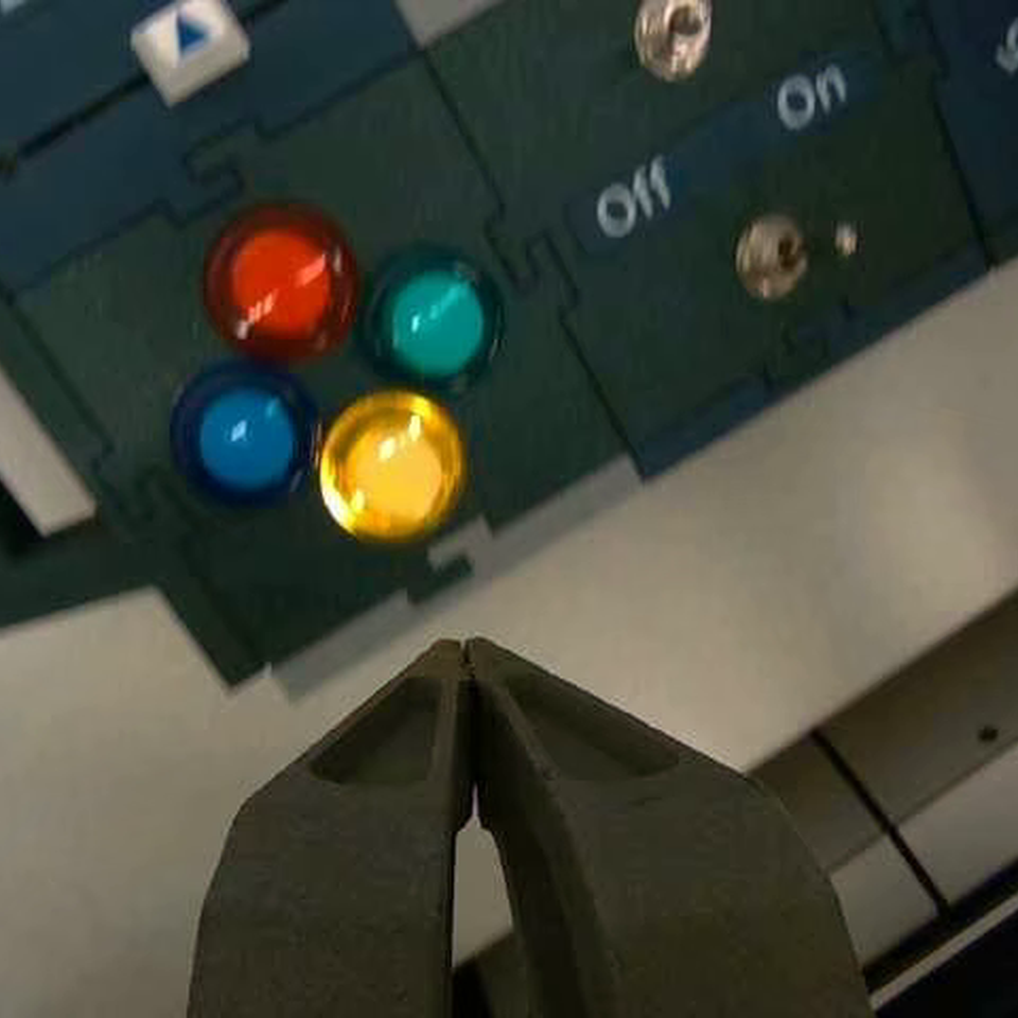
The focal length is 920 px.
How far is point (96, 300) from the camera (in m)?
0.189
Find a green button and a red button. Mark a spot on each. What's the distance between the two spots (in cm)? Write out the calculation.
Green button: at (435, 308), depth ≈ 19.2 cm
Red button: at (278, 264), depth ≈ 18.6 cm
Offset in the image plane ≈ 3.3 cm
Depth offset = 19.2 − 18.6 = 0.6 cm
Distance = √(offset in the image plane² + depth offset²) = √(3.3² + 0.6²) = 3.4 cm
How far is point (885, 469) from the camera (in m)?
0.321
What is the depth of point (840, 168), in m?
0.206
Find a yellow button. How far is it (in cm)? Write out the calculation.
Pixel: (391, 450)
Opposite edges: (393, 391), (393, 539)
Apparent size = 539 − 391 = 148 px
True size ≈ 3.3 cm
Depth = focal length × true size ÷ apparent size = 920 × 3.3 ÷ 148 = 20.5 cm
